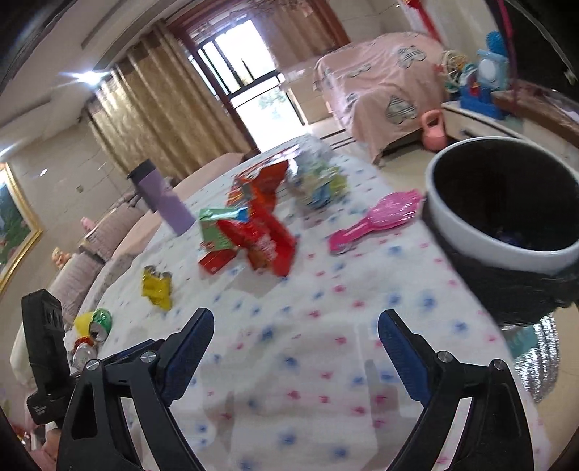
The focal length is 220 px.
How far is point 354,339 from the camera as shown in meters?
0.148

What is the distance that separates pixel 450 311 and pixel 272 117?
376.8cm

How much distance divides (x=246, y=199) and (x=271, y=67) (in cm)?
366.5

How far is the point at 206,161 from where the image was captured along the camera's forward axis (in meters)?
2.148

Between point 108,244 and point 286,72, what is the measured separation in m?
3.265

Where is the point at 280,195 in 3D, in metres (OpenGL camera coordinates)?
(-0.022, 0.084, -0.345)

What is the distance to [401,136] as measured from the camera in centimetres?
113.3

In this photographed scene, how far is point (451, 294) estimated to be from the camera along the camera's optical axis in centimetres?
12.9

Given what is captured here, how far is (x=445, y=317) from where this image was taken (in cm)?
12.2

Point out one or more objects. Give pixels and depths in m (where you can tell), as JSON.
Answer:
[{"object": "trash bin", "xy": [503, 202]}, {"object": "pink brush", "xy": [372, 219], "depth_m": 0.207}]

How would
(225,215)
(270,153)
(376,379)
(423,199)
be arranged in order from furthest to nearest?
(270,153)
(225,215)
(423,199)
(376,379)

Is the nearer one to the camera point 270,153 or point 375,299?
point 375,299

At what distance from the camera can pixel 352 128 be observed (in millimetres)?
1270

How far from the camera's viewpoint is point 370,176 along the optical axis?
11.42 inches

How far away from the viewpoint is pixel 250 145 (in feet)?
7.046

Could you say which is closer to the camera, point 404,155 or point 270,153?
point 270,153

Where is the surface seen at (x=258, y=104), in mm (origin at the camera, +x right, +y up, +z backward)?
(-572, 2340, -3022)

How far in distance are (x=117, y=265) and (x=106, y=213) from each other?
140.8 centimetres
